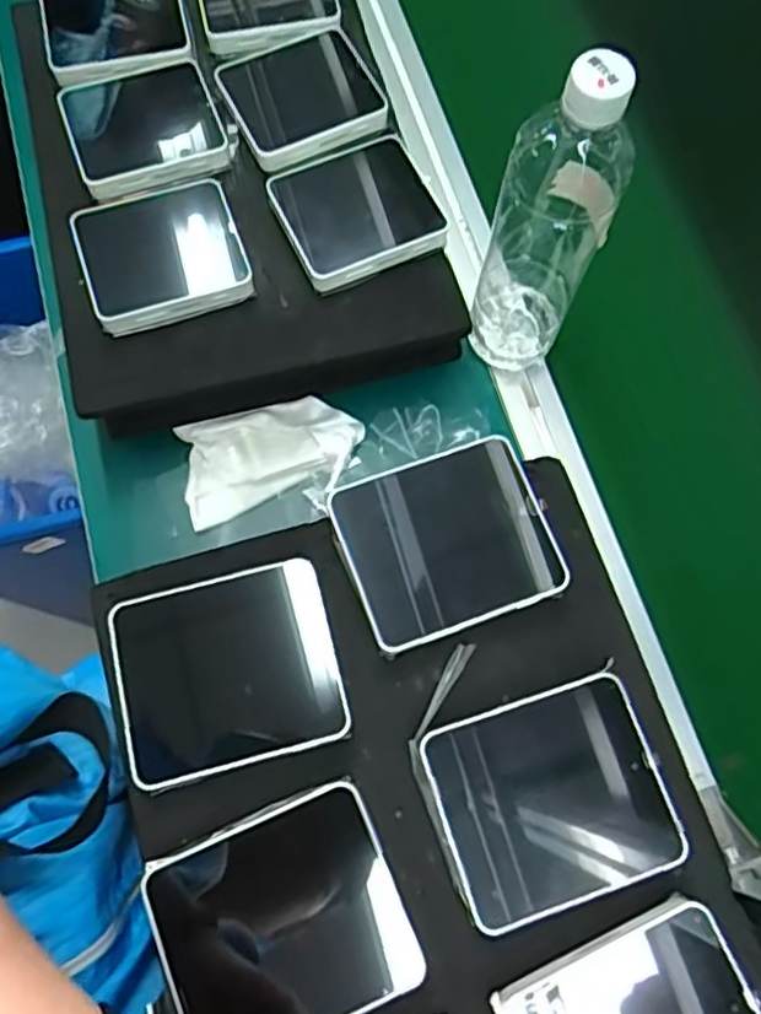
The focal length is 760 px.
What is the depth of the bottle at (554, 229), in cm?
44.9
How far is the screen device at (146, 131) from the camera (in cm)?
51.0
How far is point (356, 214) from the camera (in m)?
0.48
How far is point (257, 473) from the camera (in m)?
0.51
